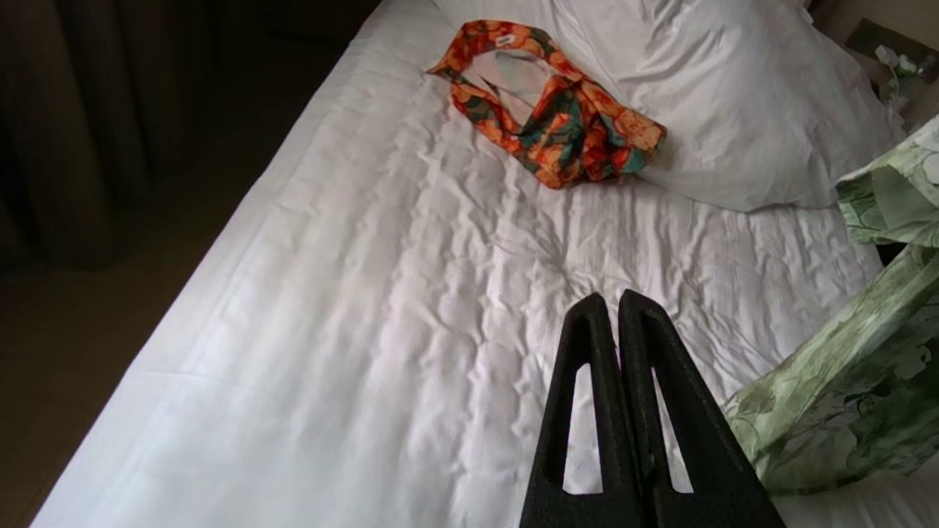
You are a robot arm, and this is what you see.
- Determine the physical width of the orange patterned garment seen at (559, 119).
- about 7.8 inches
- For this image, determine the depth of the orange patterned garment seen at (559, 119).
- about 40.4 inches
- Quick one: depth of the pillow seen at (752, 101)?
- about 42.9 inches
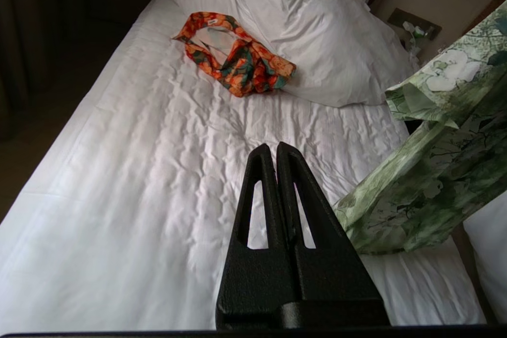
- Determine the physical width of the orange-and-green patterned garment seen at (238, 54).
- about 8.0 inches
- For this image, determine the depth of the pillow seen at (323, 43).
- about 43.4 inches
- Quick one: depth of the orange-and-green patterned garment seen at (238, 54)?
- about 41.2 inches
